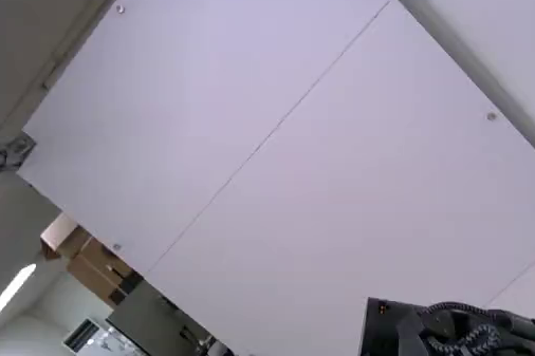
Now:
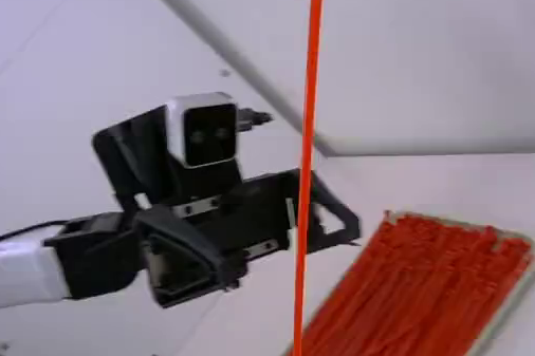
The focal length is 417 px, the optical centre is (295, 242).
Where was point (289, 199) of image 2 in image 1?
out of view
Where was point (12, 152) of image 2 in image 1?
[281, 193]
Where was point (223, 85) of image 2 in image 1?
[487, 129]
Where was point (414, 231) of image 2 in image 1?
out of view
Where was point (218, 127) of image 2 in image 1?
moved
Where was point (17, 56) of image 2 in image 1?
[298, 106]
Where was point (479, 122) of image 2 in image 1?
out of view
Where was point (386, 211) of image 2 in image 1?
out of view
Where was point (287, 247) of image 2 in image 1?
out of view
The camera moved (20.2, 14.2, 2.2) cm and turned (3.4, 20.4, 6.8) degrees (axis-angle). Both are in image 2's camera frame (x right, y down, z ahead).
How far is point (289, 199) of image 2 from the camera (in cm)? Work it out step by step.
Match in image 1: out of view, so can't triangulate
Estimated depth ~ 32.5 cm
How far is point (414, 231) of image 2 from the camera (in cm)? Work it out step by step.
Match in image 1: out of view, so can't triangulate
Estimated depth ~ 55.9 cm
